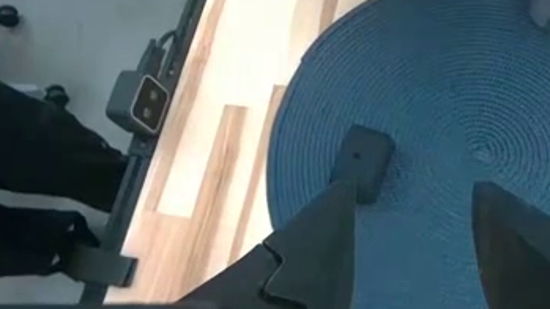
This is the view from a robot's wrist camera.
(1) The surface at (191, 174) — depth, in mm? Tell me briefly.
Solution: The depth of the surface at (191, 174) is 489 mm.
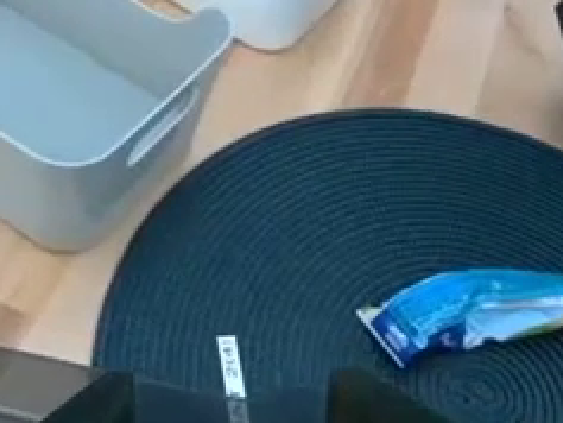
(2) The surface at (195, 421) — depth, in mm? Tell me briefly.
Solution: The depth of the surface at (195, 421) is 348 mm.
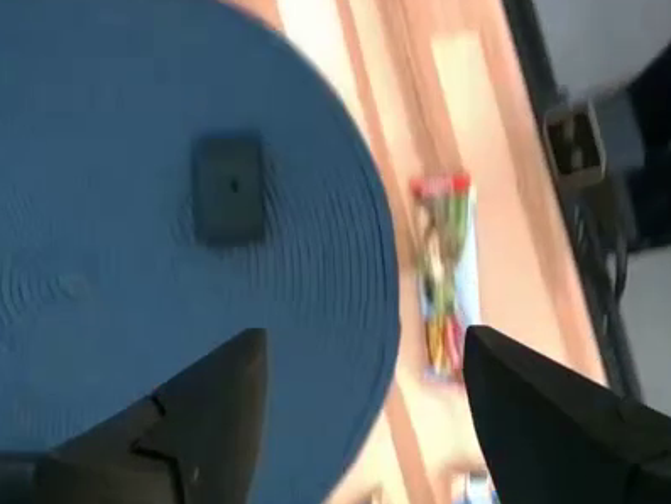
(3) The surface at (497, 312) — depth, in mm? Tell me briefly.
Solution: The depth of the surface at (497, 312) is 344 mm.
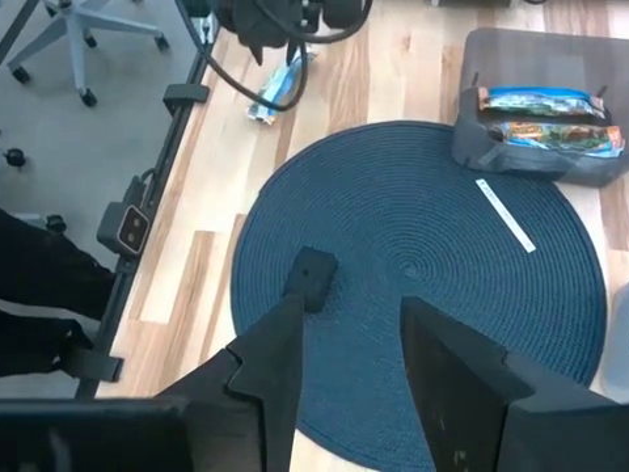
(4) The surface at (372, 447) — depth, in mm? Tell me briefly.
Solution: The depth of the surface at (372, 447) is 381 mm.
